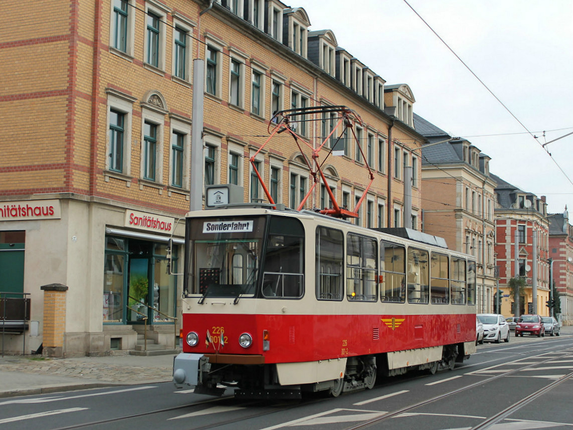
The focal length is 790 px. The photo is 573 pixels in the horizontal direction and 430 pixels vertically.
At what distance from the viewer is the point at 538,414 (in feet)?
37.1

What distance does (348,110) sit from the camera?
18.5 meters

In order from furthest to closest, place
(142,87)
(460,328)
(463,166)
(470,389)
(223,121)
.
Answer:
(463,166) → (223,121) → (142,87) → (460,328) → (470,389)

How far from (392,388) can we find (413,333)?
1.65m

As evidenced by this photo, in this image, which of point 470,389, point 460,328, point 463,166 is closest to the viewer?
point 470,389

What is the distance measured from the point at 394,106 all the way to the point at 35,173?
28713 mm

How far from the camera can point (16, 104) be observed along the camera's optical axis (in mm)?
21578

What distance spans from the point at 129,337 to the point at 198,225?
11306 millimetres

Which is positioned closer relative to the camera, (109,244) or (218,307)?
(218,307)

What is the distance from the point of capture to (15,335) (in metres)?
20.3

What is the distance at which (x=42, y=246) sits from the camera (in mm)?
20594

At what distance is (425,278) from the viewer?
17.3m

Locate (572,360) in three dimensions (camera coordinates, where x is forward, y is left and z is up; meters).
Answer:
(24.31, -8.85, -4.50)

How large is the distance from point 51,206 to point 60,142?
5.72 ft

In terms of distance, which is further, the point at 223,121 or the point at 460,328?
the point at 223,121

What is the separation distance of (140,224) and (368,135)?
71.3ft

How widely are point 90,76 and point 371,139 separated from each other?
2357 centimetres

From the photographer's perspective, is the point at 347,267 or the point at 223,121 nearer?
the point at 347,267

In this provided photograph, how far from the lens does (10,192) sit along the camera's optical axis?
21312 millimetres

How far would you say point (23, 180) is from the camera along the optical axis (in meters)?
21.1

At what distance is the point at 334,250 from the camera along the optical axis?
12844 mm

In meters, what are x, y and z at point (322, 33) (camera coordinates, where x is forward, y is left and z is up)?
(37.28, -1.71, 8.58)

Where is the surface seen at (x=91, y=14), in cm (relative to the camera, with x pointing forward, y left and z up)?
(2147, 533, 546)
